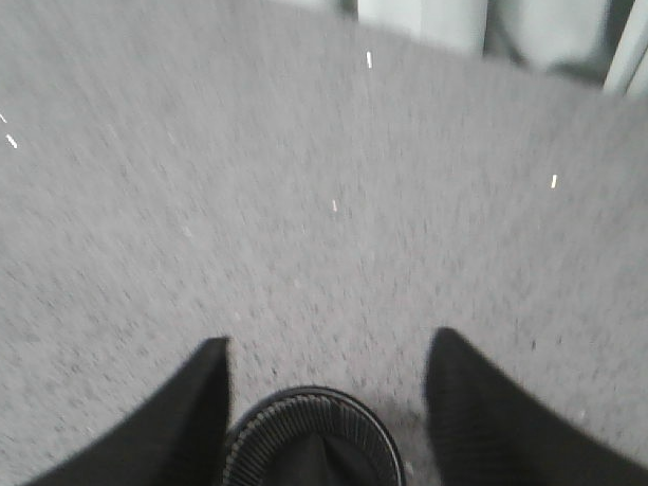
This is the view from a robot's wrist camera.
Give me the range from the camera to point <317, 401>. Give it in inches.
Answer:
10.5
Estimate the distance from the camera to point <110, 66>. Give it in inches.
Answer:
20.1
Is point <434, 401> farther from the camera than point <76, 136>?
Answer:
Nope.
Is point <283, 289> more than 30 inches from where the picture was taken?
Answer:
Nope.
Depth to point <552, 149>, please. Give it in inches.
Answer:
17.5
Looking at this photo, what's the depth of point <426, 114>? Give it in inches.
Answer:
18.4
